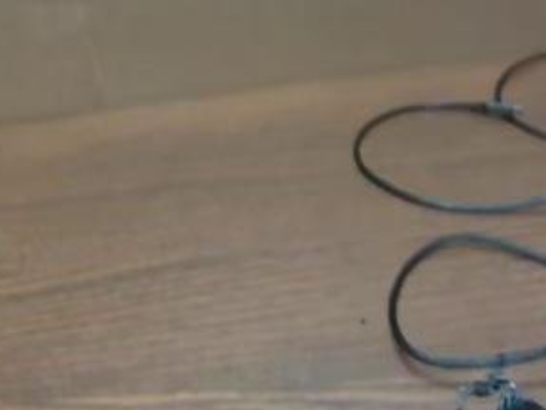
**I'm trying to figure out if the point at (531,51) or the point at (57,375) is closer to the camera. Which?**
The point at (57,375) sits closer.

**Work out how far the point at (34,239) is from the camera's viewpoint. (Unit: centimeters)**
Approximately 48.6 centimetres.

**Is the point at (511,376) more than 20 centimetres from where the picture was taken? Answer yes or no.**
yes

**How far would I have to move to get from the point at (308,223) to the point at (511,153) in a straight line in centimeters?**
The distance is about 17.7 centimetres.

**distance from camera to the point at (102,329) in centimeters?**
Looks like 40.3 centimetres.

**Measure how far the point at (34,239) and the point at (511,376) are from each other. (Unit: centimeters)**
approx 35.7 centimetres

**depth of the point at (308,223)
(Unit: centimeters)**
Close to 47.1 centimetres.

